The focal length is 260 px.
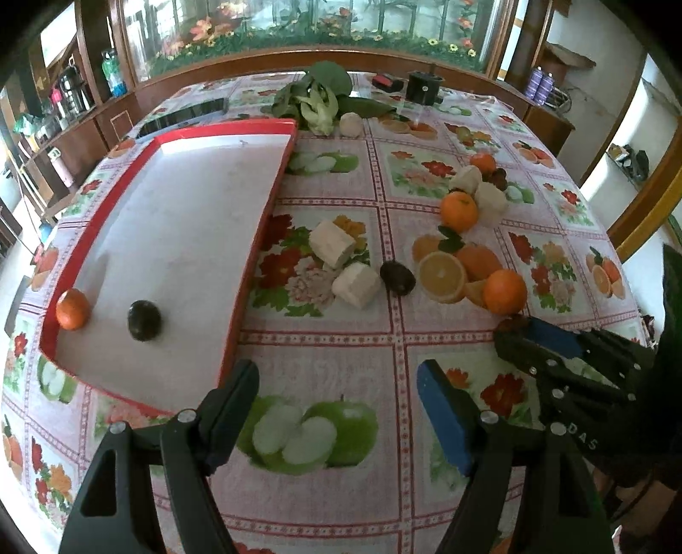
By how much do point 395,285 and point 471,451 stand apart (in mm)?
125

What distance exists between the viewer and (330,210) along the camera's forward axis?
21.7 cm

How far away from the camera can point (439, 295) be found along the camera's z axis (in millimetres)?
185

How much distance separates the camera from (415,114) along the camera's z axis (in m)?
0.343

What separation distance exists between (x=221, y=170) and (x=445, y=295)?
9.93 inches

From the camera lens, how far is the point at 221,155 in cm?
25.4

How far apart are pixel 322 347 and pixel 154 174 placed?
29.1 centimetres

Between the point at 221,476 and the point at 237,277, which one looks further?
the point at 237,277

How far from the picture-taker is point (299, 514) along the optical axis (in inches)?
4.34

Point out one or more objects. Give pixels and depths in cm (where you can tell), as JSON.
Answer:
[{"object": "tangerine", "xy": [73, 303]}, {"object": "dark avocado", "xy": [145, 321], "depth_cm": 14.0}, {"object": "red tray", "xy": [252, 256], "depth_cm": 15.6}]

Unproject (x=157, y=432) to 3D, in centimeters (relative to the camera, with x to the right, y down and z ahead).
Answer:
(-6.0, 4.6, 6.3)

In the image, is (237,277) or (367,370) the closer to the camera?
(367,370)

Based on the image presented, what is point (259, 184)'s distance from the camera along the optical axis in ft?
0.749

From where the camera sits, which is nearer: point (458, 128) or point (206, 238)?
point (206, 238)

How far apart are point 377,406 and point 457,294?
104 mm

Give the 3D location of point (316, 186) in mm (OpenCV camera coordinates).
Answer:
(-19, -101, 231)

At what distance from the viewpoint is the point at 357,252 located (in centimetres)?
19.8

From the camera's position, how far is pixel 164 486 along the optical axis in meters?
0.106
